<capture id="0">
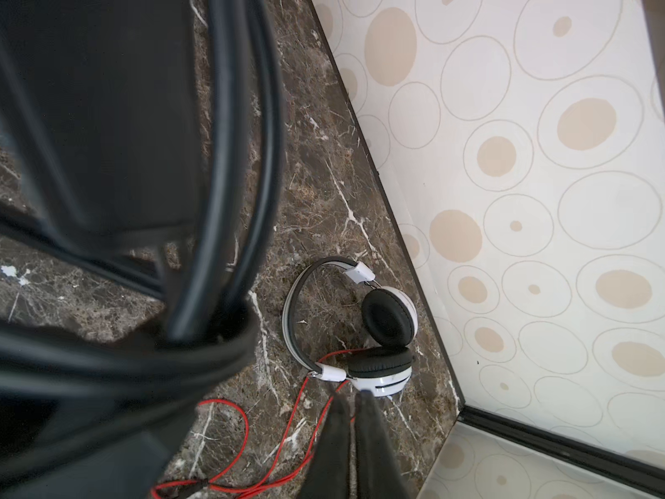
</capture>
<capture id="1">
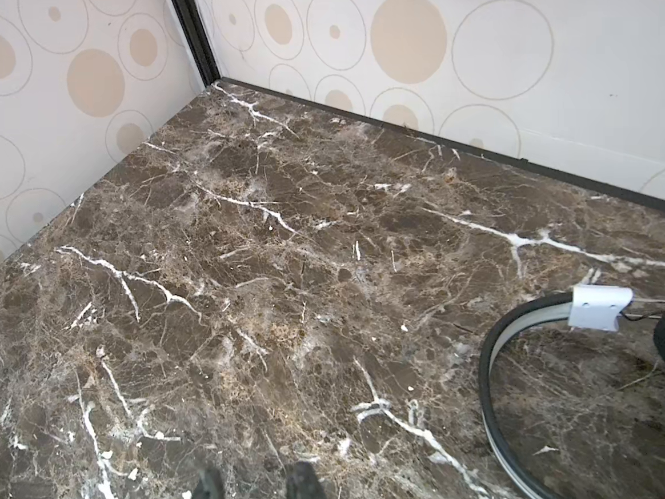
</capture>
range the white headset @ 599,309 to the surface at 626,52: 23cm
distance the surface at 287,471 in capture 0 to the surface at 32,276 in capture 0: 35cm
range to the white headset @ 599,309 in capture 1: 35cm
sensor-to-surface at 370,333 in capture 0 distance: 49cm
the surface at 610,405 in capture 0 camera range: 44cm
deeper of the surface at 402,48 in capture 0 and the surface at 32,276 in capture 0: the surface at 402,48 in capture 0
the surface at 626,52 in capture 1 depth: 42cm
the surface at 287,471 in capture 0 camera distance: 39cm
